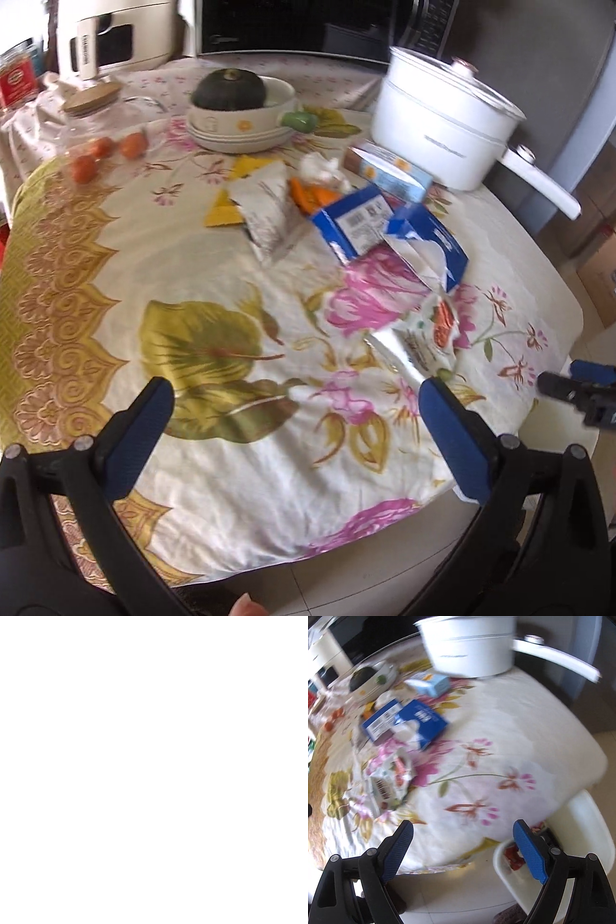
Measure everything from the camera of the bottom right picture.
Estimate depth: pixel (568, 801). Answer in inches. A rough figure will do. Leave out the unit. 6
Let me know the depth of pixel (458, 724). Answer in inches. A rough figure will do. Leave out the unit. 10
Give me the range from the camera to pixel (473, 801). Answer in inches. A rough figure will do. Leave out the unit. 7
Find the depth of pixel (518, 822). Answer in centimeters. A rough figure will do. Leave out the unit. 10
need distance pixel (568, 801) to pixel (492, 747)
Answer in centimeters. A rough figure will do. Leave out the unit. 14
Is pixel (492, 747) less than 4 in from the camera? no
